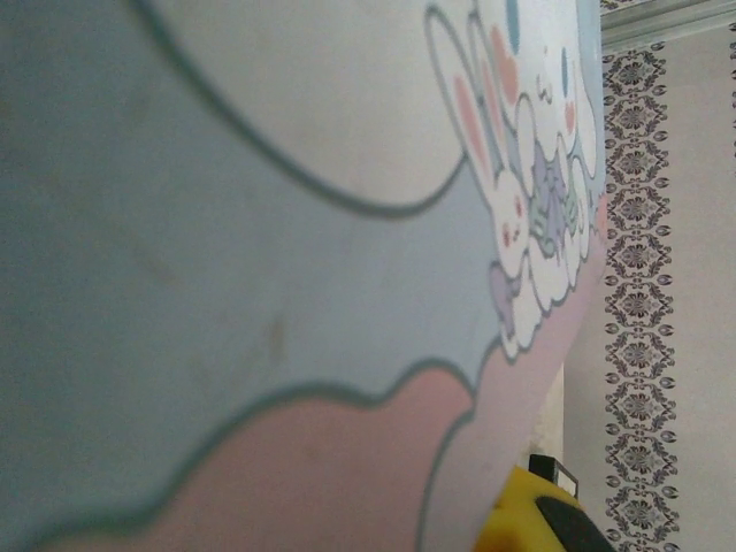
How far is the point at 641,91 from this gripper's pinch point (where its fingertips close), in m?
0.657

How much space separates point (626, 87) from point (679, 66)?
5.8 cm

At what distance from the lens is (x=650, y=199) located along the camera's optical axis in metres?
0.548

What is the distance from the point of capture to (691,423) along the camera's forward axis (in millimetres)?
492

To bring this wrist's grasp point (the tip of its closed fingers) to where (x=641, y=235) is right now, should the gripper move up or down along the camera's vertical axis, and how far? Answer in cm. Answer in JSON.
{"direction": "up", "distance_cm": 8.9}

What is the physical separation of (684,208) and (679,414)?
0.779 feet

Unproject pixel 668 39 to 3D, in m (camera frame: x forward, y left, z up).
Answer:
(0.560, -0.386, 0.301)

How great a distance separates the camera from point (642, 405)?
0.519m

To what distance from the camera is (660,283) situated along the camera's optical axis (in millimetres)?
529

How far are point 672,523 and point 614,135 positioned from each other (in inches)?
18.22

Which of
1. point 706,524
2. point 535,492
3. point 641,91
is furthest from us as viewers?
point 641,91

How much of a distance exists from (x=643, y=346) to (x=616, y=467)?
144 millimetres

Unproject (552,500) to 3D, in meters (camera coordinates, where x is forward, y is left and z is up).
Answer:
(0.064, -0.028, -0.032)

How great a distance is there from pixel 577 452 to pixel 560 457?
95 mm

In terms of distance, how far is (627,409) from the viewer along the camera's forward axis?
52.6 cm

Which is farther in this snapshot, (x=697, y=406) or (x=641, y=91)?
(x=641, y=91)

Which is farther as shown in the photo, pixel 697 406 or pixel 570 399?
pixel 570 399

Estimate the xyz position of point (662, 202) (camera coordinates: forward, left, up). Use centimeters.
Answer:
(54.0, -36.5, 9.3)

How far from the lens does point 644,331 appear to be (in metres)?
0.530

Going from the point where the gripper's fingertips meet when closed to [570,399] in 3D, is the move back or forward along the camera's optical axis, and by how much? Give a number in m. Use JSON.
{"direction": "forward", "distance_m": 0.465}

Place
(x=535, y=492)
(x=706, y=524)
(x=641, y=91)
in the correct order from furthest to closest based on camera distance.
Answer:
1. (x=641, y=91)
2. (x=706, y=524)
3. (x=535, y=492)

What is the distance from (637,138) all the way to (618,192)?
7.2cm

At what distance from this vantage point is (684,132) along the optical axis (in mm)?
538

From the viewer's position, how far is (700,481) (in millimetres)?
480

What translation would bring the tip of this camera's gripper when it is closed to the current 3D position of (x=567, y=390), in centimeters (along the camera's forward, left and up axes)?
(46.9, -25.8, -10.4)

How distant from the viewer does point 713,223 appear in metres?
0.510

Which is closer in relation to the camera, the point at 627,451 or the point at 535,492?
the point at 535,492
